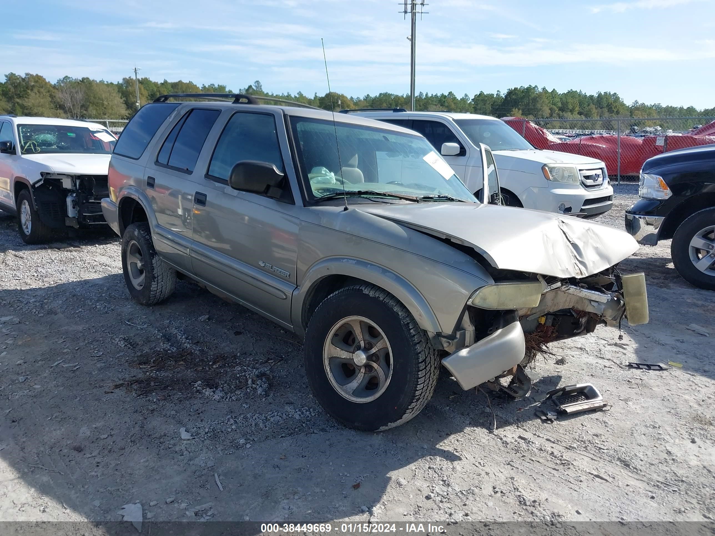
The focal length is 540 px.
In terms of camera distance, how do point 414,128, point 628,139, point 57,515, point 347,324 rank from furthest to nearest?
point 628,139 → point 414,128 → point 347,324 → point 57,515

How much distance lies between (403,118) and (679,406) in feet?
21.3

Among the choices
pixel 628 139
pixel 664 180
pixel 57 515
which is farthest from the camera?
pixel 628 139

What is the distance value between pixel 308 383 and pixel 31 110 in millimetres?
68362

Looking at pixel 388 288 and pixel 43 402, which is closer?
pixel 388 288

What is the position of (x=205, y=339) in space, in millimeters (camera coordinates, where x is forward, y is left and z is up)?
(4641, 1300, -609)

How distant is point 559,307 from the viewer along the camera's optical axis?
10.5 feet

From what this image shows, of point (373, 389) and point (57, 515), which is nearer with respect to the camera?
point (57, 515)

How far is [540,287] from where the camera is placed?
293cm

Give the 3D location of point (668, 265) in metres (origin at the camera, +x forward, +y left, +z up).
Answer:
(7.50, -4.30, 0.03)

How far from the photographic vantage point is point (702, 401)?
369cm

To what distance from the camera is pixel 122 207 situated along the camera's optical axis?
5543 millimetres

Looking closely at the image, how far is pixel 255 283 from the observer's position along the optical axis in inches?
151

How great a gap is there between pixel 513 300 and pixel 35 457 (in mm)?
2713

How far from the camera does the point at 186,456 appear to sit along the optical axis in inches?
117

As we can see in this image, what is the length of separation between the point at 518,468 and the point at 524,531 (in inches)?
19.5

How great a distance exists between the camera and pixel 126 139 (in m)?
5.50

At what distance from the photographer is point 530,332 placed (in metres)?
3.37

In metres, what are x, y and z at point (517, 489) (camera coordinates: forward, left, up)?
(2.74, -0.81, -1.12)

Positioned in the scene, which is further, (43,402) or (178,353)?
(178,353)

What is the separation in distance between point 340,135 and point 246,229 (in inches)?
38.5

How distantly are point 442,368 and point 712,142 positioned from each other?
1678cm

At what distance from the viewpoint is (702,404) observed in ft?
12.0
